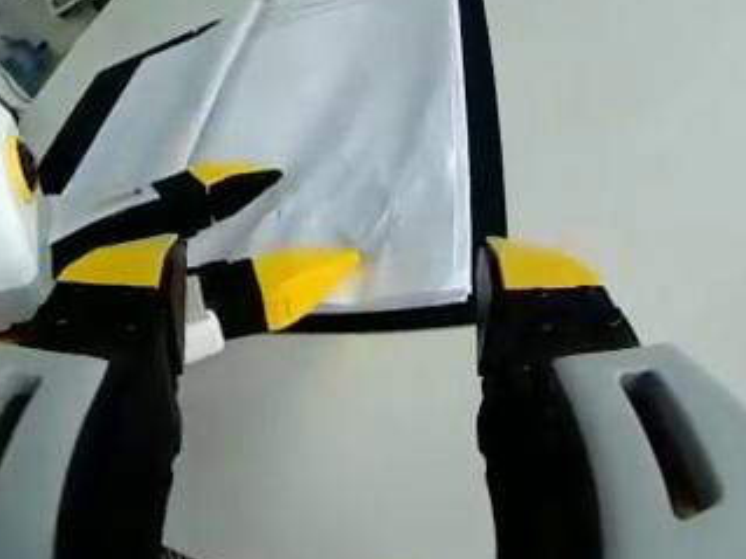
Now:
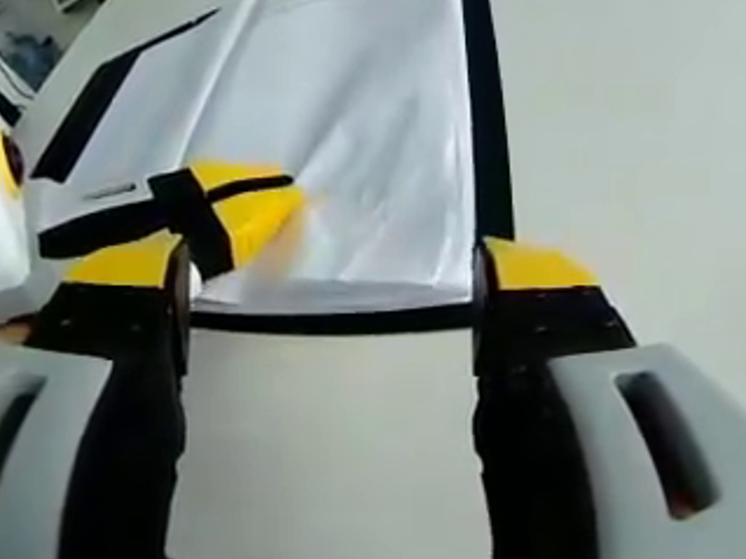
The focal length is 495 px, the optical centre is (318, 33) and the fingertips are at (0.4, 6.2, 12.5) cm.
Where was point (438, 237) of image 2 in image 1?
[439, 242]
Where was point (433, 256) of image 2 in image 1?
[435, 259]
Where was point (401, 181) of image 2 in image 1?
[402, 188]
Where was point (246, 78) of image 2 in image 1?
[249, 88]
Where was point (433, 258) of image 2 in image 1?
[435, 262]
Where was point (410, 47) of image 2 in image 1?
[409, 61]
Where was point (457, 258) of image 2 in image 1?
[457, 262]
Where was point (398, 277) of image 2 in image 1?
[400, 279]
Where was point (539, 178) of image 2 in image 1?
[534, 184]
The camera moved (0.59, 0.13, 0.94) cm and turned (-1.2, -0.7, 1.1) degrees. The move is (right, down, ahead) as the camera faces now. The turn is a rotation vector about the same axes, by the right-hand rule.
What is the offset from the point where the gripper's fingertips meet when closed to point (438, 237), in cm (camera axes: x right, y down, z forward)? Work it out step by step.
Same point in image 1: (439, 242)
Lens distortion: large, but it has little effect on this depth
Corrected for the turn = (439, 242) rotated by (1.2, 0.7, -1.1) degrees = (448, 228)
Disparity in x = 448 - 438 = 10 px
Pixels from centre = 448 - 318 = 130 px
Depth = (focal length * move right - pixels from centre * move ahead) / disparity = (495 * 0.59 - 130 * 0.94) / 10 = (292.05 - 122.2) / 10 = 169.85 / 10 = 17.0 cm
Right of the camera ≈ 4.5 cm
Down from the camera ≈ 7.6 cm
Offset = (right, down, depth) - fingertips = (4.5, 7.6, 17.0) - (0.4, 6.2, 12.5) = (4.1, 1.4, 4.5) cm
Between the fingers? no
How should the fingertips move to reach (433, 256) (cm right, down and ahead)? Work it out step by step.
Same point in image 1: (435, 259)
Lens distortion: too large to triangulate
Estimated depth ≈ 16.3 cm
Right of the camera ≈ 4.2 cm
Down from the camera ≈ 8.1 cm
Offset = (right, down, depth) - fingertips = (4.2, 8.1, 16.3) - (0.4, 6.2, 12.5) = (3.8, 1.9, 3.8) cm
Between the fingers? no
